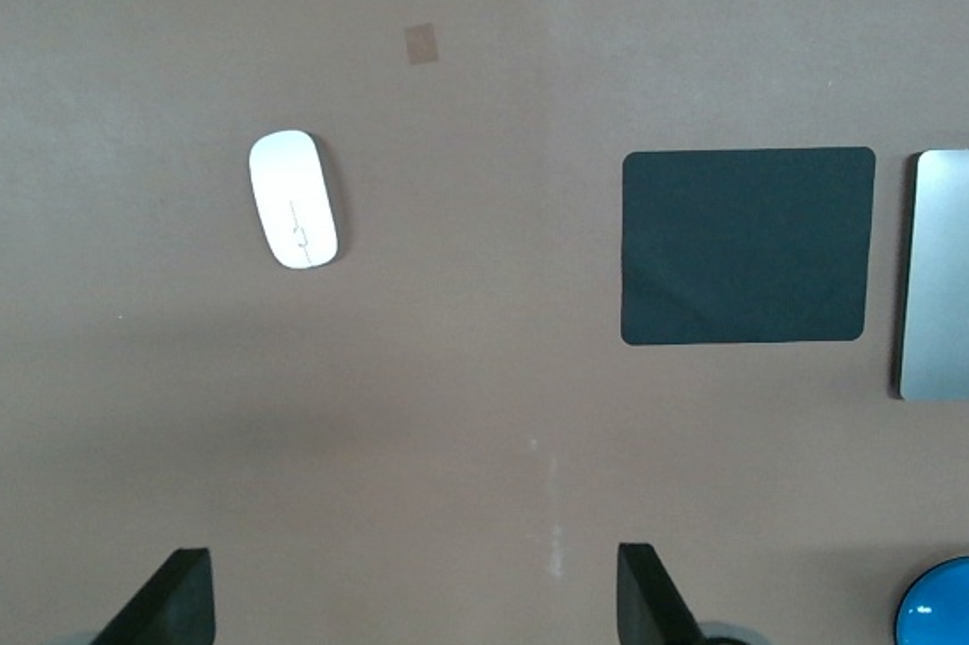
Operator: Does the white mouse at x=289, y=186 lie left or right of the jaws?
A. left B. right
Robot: A.
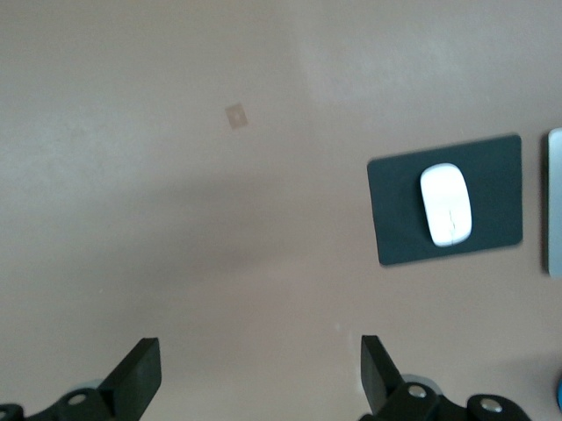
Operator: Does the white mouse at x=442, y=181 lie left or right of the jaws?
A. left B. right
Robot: B.
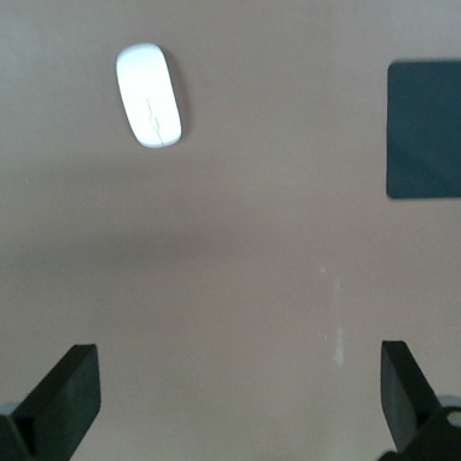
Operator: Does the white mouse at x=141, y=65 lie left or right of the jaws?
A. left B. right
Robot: A.
